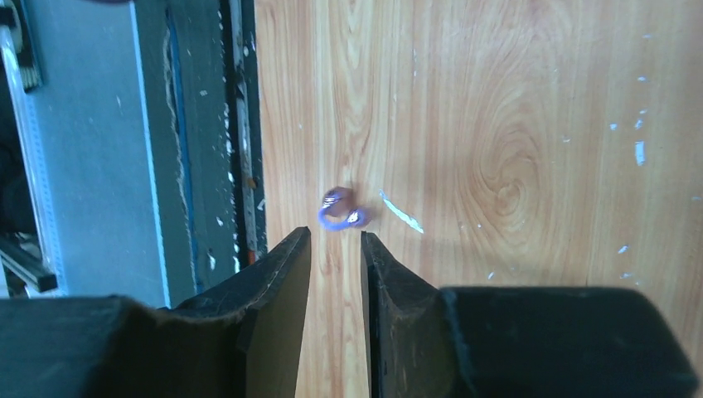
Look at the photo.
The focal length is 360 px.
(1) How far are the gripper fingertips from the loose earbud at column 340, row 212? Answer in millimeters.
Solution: Approximately 69 millimeters.
